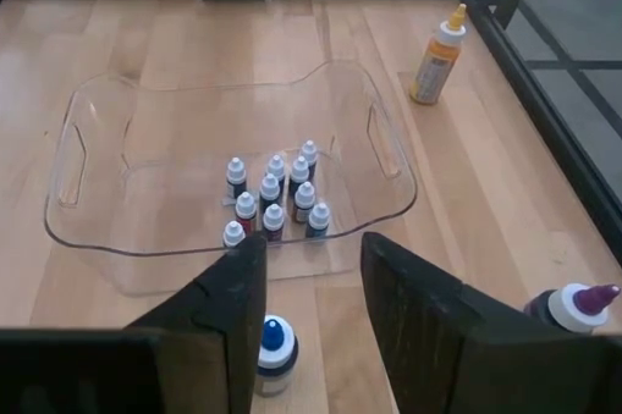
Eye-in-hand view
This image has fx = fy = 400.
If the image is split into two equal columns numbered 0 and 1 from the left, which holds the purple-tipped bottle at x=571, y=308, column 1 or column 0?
Column 1
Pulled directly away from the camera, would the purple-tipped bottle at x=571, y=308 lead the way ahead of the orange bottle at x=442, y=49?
No
